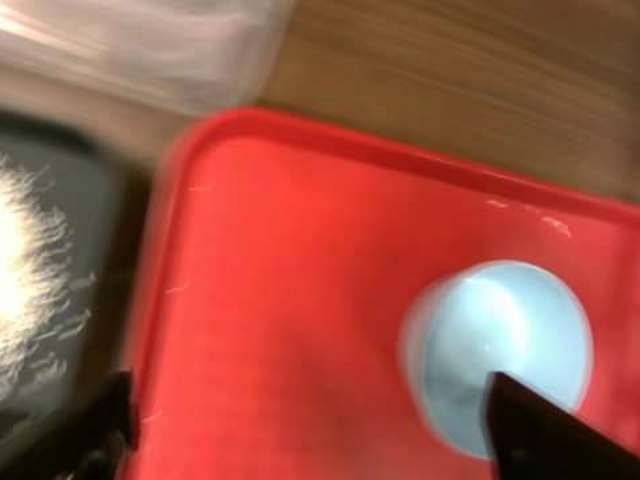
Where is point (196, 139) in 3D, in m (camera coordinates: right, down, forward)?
(-0.070, -0.057, 0.245)

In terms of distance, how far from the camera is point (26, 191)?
236mm

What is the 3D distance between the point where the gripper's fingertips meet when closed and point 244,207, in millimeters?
183

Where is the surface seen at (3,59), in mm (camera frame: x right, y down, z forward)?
(-174, -99, 233)

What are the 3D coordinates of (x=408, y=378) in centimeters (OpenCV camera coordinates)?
(6.0, 9.4, 29.5)

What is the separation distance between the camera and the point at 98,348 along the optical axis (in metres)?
0.249

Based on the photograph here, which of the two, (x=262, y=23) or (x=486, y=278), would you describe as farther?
(x=486, y=278)

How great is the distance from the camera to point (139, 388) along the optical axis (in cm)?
24.9

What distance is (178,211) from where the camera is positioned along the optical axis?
25.0 cm

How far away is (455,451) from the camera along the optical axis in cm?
30.6

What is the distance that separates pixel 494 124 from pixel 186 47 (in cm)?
21.1

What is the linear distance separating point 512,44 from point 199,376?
0.311 m

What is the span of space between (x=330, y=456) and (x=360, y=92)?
240 mm

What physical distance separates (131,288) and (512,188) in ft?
0.843

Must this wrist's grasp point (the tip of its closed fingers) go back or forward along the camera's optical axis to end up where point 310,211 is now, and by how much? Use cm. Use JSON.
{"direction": "forward", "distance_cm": 17.9}

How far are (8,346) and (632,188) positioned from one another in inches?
17.33

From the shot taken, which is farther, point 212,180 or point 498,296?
point 498,296

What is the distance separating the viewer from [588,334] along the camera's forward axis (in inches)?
12.98

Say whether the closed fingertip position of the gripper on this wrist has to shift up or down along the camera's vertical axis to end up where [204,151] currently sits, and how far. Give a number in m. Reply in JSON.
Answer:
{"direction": "up", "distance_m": 0.086}

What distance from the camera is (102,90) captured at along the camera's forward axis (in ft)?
0.808

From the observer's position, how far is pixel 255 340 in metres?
0.269

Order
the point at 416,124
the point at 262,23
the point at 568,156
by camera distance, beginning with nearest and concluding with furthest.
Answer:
the point at 262,23 < the point at 416,124 < the point at 568,156

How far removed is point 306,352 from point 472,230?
0.466 feet

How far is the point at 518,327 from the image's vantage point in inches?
12.29

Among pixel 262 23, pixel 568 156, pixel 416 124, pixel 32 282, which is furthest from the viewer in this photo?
pixel 568 156

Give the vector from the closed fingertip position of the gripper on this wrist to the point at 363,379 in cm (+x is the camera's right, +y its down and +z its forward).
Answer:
(3.1, 5.8, 19.2)

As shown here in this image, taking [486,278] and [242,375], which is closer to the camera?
[242,375]
